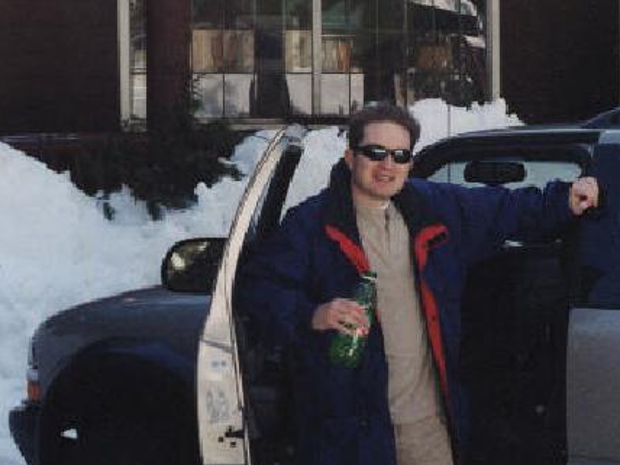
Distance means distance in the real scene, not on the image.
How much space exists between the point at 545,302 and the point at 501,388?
0.99ft

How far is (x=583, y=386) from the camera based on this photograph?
186 inches

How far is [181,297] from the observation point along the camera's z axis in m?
6.00

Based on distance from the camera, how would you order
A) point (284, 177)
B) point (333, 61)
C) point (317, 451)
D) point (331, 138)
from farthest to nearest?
point (333, 61)
point (331, 138)
point (284, 177)
point (317, 451)

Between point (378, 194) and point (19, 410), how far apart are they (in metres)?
2.29

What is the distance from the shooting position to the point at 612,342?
15.3 feet

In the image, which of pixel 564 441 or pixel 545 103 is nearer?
pixel 564 441

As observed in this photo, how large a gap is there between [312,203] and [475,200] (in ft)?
1.63

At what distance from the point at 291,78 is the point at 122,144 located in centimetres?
277

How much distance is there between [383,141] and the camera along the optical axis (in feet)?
15.1

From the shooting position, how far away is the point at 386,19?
15522 mm

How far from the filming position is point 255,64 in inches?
602

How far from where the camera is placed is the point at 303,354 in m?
4.58

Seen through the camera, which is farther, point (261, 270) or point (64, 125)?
point (64, 125)

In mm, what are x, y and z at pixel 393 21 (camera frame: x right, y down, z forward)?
(788, -1999, 15549)

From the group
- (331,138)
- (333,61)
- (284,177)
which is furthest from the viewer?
(333,61)

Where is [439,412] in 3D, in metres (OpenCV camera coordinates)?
(0.37, 0.51, 4.66)

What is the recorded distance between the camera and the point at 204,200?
12.2 metres

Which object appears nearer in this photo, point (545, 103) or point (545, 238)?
point (545, 238)

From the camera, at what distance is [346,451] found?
4.49m

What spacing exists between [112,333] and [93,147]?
7432 millimetres

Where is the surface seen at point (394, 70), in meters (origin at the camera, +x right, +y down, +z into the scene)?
(0.80, -1.54, 15.58)

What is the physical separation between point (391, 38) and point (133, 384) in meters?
10.1
